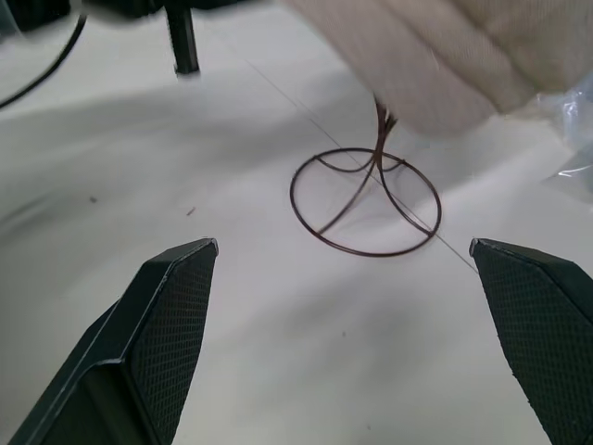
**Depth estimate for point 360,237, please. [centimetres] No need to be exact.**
Seen from the camera, point 360,237 lies at a depth of 35 centimetres.

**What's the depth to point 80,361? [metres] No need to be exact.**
Point 80,361 appears at a camera distance of 0.06 metres.

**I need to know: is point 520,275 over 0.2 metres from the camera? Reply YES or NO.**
NO.

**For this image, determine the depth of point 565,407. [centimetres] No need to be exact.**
From the lens, point 565,407 is about 7 centimetres away.

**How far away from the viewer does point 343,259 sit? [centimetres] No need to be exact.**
Along the camera's viewing axis, point 343,259 is 33 centimetres out.

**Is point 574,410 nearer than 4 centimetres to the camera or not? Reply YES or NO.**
NO.

